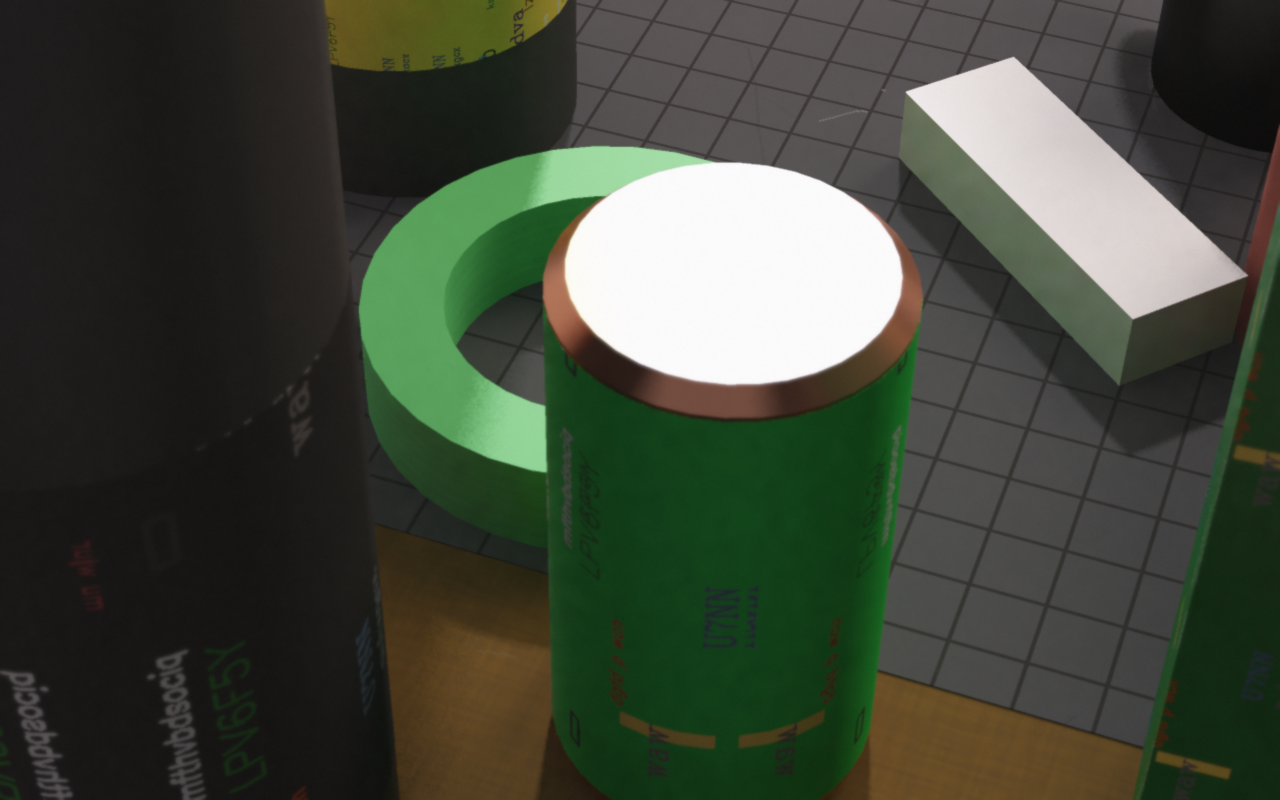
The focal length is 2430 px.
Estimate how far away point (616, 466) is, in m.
0.416
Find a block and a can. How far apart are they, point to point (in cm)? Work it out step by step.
Block: pixel (1071, 220), depth ≈ 58.7 cm
Can: pixel (723, 480), depth ≈ 40.9 cm
Gap across the image ≈ 10.7 cm
Depth gap = 58.7 - 40.9 = 17.8 cm
Distance = sqrt(gap across the image^2 + depth gap^2) = sqrt(10.7^2 + 17.8^2) = 20.8 cm
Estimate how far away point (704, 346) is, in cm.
40.5
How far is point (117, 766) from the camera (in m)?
0.378
